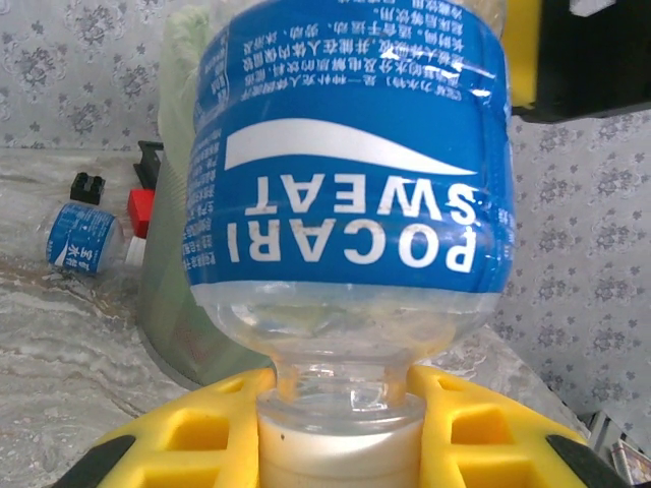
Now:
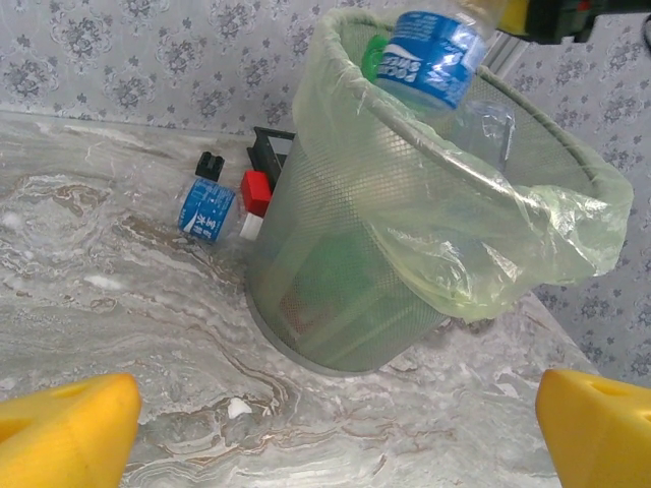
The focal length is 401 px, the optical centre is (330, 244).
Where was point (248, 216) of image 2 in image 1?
[133, 240]
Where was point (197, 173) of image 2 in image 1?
[72, 197]
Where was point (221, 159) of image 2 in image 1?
[100, 179]
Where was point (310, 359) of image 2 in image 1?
hidden
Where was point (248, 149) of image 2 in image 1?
[135, 166]
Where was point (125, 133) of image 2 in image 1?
out of view
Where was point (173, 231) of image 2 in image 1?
[43, 267]
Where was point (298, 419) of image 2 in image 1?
hidden
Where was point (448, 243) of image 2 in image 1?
hidden
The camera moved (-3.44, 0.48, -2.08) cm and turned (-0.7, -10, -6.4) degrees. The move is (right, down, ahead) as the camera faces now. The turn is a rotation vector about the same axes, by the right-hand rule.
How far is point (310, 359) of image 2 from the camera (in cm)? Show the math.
Match in image 1: hidden, so can't triangulate
Depth ≈ 40.8 cm
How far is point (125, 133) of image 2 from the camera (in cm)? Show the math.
Match in image 1: out of view, so can't triangulate
Depth ≈ 54.2 cm
